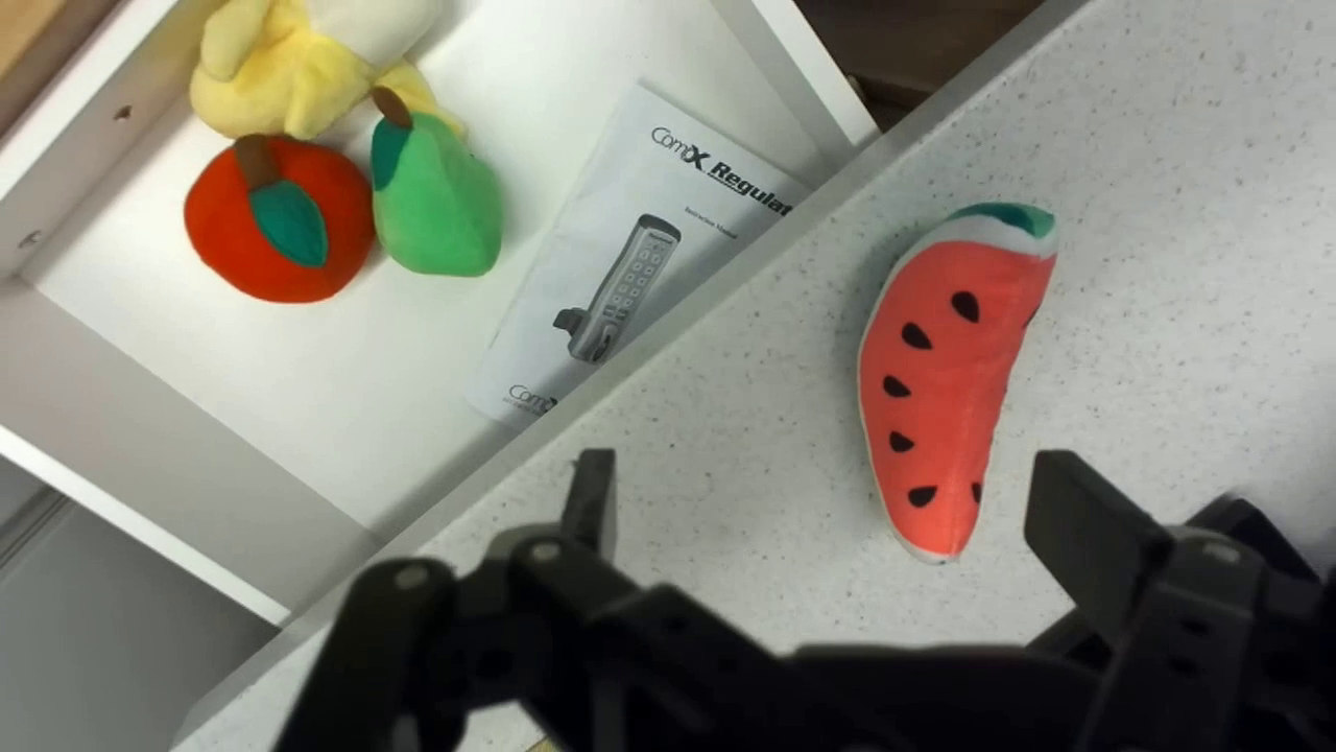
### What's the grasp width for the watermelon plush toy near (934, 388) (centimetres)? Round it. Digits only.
5

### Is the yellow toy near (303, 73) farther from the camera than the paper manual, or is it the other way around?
paper manual

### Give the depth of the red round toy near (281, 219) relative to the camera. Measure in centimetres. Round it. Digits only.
34

